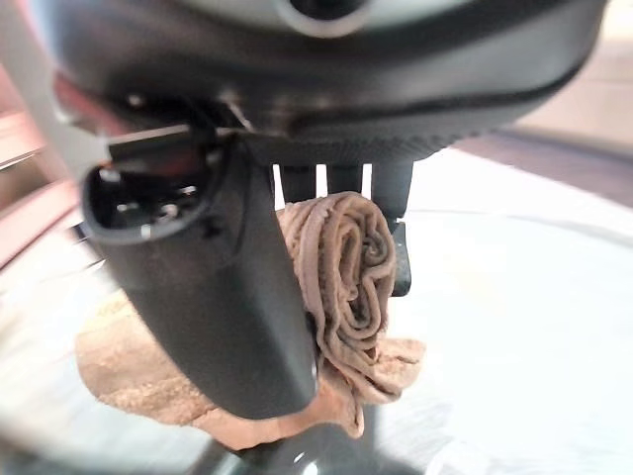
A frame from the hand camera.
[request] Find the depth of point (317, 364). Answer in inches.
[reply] About 3.8 inches
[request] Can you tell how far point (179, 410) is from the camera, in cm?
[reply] About 12.6 centimetres
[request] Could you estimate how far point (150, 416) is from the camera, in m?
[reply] About 0.128 metres
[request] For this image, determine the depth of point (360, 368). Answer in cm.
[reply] About 9.8 centimetres
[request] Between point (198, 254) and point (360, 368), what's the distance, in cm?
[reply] About 6.7 centimetres
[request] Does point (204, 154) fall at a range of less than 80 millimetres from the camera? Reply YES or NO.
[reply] YES
